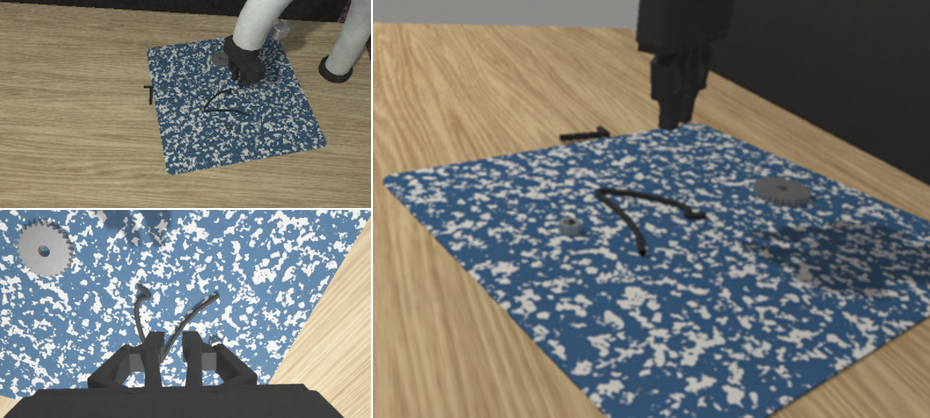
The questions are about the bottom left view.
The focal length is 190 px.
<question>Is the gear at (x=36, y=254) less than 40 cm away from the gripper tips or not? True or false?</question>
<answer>true</answer>
